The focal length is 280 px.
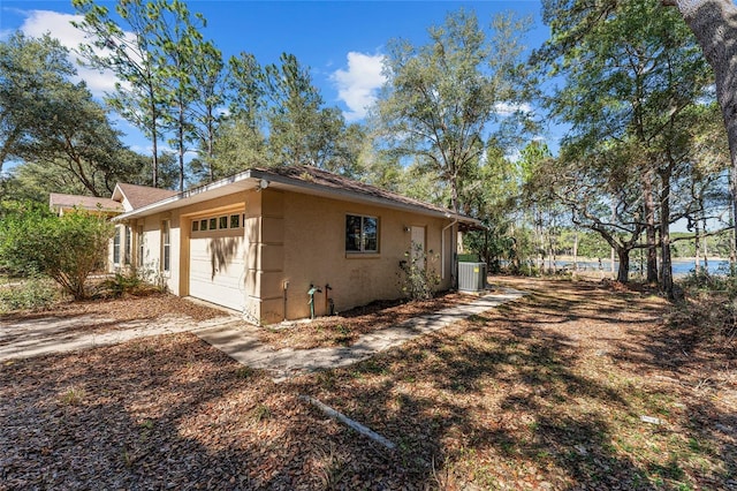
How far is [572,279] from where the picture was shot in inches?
629

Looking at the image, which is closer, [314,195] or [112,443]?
[112,443]

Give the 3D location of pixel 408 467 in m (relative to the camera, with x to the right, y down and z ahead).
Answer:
(0.29, 1.60, 2.04)

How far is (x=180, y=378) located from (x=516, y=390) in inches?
155

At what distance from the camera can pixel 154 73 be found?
17469 millimetres

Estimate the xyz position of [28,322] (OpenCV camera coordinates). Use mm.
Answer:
(-6758, 1521, 5609)

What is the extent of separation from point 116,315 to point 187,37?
19.1 meters

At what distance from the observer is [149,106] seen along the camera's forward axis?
18.1 meters

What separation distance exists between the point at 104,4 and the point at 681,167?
27.4m

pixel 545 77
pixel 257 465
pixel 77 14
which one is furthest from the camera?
pixel 77 14

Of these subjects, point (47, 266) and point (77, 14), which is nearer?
point (47, 266)

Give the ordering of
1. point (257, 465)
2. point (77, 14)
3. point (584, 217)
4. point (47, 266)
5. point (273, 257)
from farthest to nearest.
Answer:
1. point (77, 14)
2. point (584, 217)
3. point (47, 266)
4. point (273, 257)
5. point (257, 465)

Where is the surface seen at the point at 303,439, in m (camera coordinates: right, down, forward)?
(-0.53, 1.57, 2.29)

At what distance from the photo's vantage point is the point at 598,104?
9961mm

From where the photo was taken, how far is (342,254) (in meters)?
6.59

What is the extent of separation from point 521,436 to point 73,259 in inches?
403

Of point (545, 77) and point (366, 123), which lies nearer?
point (545, 77)

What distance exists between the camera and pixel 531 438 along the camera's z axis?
2.40 metres

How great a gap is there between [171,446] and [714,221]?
53.9 ft

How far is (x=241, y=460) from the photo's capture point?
81.7 inches

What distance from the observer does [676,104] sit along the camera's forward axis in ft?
29.2

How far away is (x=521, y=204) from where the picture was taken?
14.1 metres

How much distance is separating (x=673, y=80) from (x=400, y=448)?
1312 centimetres
